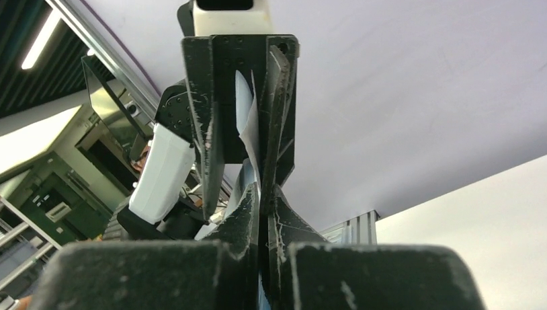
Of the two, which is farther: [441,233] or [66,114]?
[66,114]

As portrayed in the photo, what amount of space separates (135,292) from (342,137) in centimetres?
65.9

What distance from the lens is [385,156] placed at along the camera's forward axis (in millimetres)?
659

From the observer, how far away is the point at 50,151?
420.1 centimetres

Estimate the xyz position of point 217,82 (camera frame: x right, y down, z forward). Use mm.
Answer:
(-39, -50, 201)

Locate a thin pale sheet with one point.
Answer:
[246, 128]

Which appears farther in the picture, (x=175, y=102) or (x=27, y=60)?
(x=27, y=60)

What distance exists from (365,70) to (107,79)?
0.605m

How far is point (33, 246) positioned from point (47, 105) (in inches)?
74.91

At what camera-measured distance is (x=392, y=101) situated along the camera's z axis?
0.598 meters

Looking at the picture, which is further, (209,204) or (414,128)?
(414,128)

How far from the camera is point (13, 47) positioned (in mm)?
2631

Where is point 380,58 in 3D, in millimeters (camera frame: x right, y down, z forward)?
(206, -188, 565)

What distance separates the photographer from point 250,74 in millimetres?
202

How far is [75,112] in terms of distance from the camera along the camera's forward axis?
429.5 centimetres

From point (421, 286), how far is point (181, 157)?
364 millimetres

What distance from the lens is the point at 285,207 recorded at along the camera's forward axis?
10.9cm

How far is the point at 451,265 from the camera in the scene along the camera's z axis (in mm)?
33
